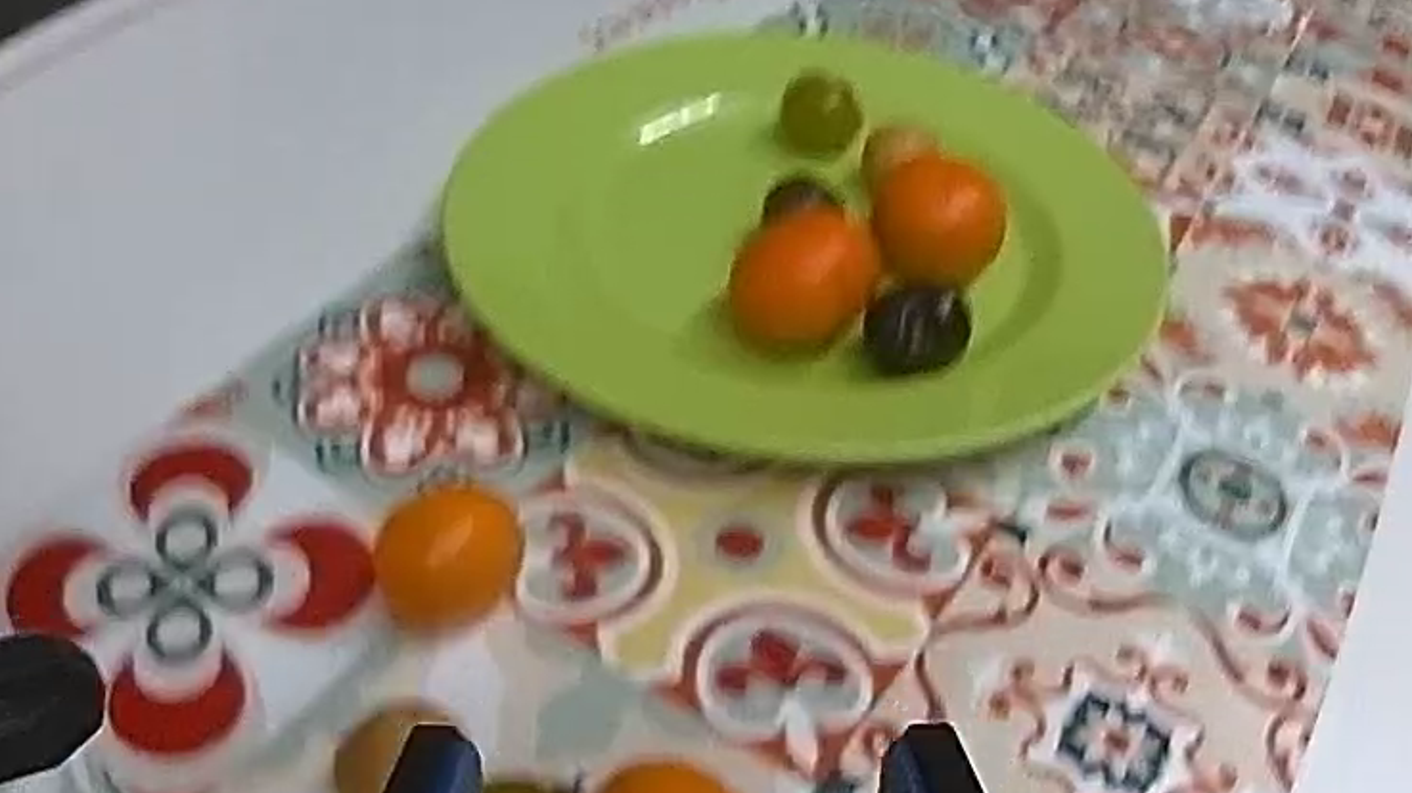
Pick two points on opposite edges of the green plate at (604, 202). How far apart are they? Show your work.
Physical span ≈ 21.3 cm
Edges: (444, 229), (1165, 269)
Span in pixels = sqrt((1165 - 444)^2 + (269 - 229)^2) = 722 px
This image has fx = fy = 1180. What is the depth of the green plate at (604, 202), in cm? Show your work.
Depth = focal length * physical span / span in pixels = 1180 * 21.3 / 722 = 34.8 cm
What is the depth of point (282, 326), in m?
0.335
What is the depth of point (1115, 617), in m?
0.264
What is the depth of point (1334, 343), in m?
0.340
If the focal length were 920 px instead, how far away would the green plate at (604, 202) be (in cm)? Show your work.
Depth = focal length * physical span / span in pixels = 920 * 21.3 / 722 = 27.1 cm
